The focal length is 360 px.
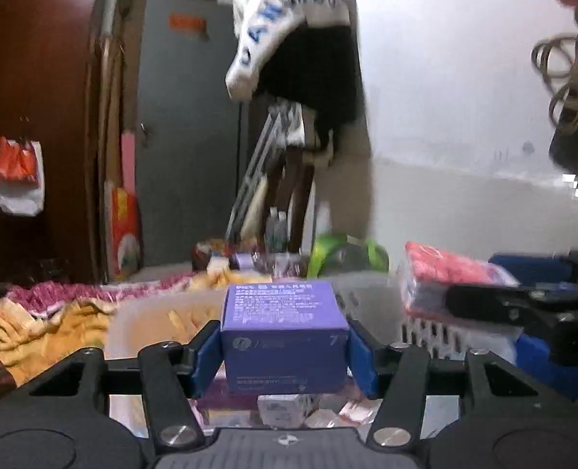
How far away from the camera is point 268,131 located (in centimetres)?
181.5

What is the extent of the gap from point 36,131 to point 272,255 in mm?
1602

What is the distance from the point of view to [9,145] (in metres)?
1.62

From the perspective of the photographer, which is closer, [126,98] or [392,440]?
[392,440]

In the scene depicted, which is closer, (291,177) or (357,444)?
(357,444)

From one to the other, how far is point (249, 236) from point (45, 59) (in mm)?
1649

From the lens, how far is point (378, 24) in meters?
1.09

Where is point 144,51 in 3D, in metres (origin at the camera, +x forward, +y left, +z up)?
(2.112, 0.985, 1.260)

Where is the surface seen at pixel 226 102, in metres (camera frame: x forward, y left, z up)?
(2.492, 0.453, 0.963)

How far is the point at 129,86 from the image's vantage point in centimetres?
221.7

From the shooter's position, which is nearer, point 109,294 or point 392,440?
point 392,440

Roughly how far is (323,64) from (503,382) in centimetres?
125.3

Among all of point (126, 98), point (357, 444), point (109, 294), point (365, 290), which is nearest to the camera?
point (357, 444)

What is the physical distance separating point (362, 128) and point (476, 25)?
0.58 meters

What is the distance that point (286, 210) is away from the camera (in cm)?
166.1

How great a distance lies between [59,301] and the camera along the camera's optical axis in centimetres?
92.8

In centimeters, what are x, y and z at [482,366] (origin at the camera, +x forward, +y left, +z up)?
(8.6, -5.5, -3.6)

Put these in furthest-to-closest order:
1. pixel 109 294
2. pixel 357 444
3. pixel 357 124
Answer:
pixel 357 124 → pixel 109 294 → pixel 357 444

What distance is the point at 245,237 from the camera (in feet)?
6.01

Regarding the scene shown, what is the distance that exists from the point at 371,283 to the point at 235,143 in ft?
7.87

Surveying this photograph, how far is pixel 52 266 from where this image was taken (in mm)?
1910

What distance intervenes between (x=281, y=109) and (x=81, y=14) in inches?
55.32

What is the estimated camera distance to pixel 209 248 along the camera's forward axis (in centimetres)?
165.8
